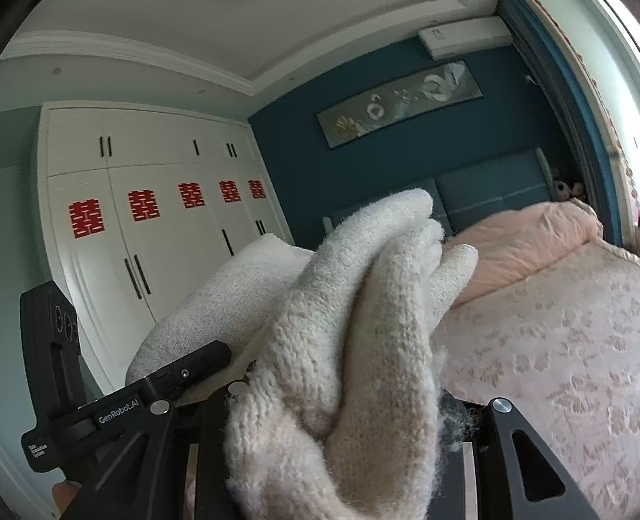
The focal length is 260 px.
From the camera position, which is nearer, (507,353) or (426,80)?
(507,353)

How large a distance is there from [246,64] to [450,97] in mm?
1670

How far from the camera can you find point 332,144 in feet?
7.182

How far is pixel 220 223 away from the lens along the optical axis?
176.2 cm

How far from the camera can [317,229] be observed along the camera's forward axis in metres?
2.406

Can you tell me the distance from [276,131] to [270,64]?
2.323 ft

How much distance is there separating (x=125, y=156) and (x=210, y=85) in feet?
2.873

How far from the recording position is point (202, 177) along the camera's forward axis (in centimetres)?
171.2

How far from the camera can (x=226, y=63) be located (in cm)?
150.8

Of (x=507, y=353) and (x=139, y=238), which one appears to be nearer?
(x=507, y=353)

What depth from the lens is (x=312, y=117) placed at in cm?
219.9

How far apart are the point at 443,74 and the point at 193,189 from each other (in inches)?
85.90

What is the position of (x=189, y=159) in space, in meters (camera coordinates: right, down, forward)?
(-0.929, -0.722, 1.629)

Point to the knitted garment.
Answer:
[362,327]

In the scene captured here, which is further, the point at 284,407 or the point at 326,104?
the point at 326,104

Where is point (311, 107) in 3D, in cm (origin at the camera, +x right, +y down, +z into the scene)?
(-9.0, -141.5, 218.0)

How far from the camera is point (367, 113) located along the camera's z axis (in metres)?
2.013

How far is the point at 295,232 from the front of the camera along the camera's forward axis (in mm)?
2504
